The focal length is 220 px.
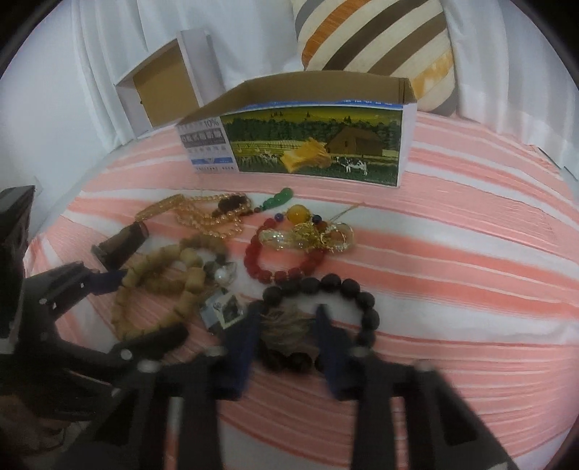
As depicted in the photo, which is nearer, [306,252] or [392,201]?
[306,252]

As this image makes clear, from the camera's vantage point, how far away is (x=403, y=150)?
6.50 inches

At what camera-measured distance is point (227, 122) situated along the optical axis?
0.205m

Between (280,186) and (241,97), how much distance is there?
0.255 metres

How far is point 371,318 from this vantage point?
0.114m

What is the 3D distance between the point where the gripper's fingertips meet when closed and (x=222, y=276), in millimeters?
55

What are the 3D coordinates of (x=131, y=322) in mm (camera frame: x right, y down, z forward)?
(-126, 60, 144)

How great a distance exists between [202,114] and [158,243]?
0.213m

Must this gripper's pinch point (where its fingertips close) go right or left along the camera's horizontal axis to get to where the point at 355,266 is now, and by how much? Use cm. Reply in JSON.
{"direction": "right", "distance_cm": 4.7}

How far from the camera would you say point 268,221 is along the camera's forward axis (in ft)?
0.600

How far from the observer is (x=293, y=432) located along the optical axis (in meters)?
0.085

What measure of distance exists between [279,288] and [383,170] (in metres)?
0.145

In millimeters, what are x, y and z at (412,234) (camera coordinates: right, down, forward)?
(100, -12, 155)

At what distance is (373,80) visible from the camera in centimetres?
24.8

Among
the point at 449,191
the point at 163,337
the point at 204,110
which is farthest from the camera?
the point at 204,110

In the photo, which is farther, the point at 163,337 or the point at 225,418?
the point at 163,337

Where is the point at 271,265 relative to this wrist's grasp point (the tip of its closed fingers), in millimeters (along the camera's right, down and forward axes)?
(-11, -25, 31)

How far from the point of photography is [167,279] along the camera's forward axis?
0.165 m

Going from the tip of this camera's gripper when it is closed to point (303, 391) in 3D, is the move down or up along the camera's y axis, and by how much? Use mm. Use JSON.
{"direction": "down", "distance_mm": 39}

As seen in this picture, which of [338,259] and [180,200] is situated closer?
[338,259]

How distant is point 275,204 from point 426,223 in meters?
0.137

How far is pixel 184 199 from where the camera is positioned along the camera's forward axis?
24.1 cm

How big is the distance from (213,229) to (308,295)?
10.9cm

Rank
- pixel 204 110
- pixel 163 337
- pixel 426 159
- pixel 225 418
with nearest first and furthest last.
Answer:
pixel 225 418 → pixel 163 337 → pixel 426 159 → pixel 204 110

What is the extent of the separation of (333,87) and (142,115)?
892 mm

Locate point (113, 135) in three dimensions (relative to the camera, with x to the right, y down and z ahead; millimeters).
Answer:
(-867, -575, 751)

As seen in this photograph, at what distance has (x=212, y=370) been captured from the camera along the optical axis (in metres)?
0.068
